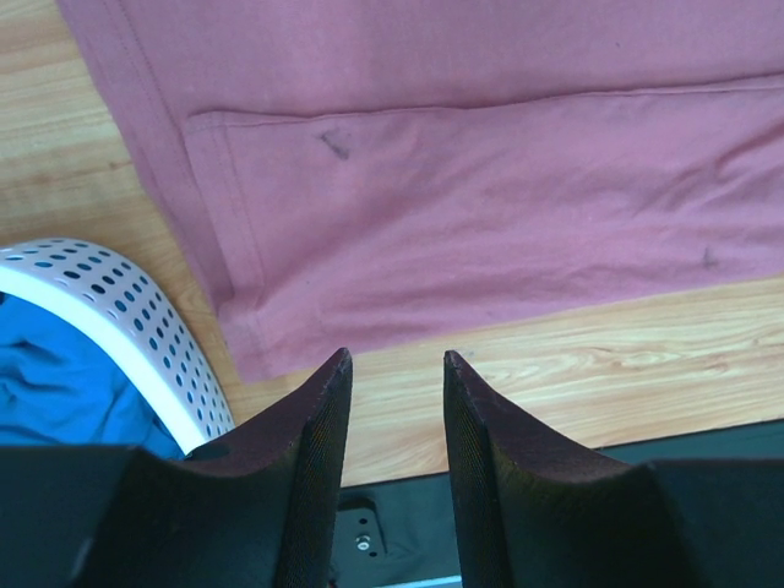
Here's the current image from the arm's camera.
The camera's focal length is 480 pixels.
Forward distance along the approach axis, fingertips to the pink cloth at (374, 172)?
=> 12.9 cm.
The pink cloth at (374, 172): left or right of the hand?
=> Left.
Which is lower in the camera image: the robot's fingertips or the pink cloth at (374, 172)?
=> The robot's fingertips.
